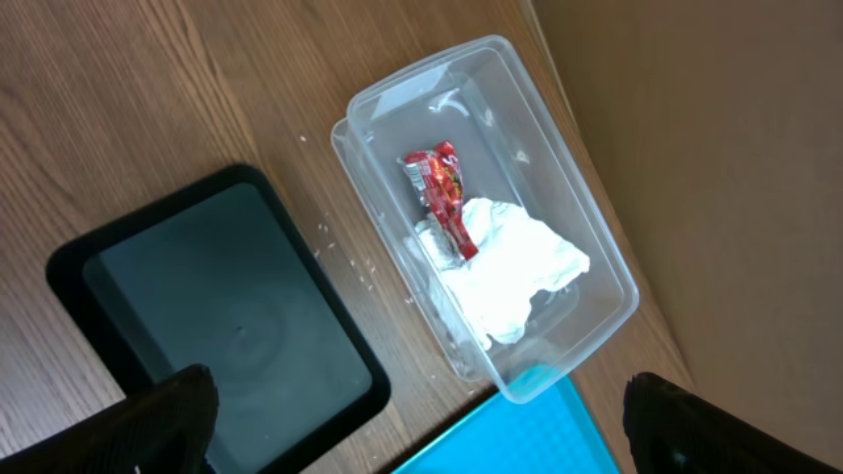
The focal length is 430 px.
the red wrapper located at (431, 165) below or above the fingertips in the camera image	above
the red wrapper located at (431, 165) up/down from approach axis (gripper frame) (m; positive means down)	0.06
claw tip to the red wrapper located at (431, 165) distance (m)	0.39
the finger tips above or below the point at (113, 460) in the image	above
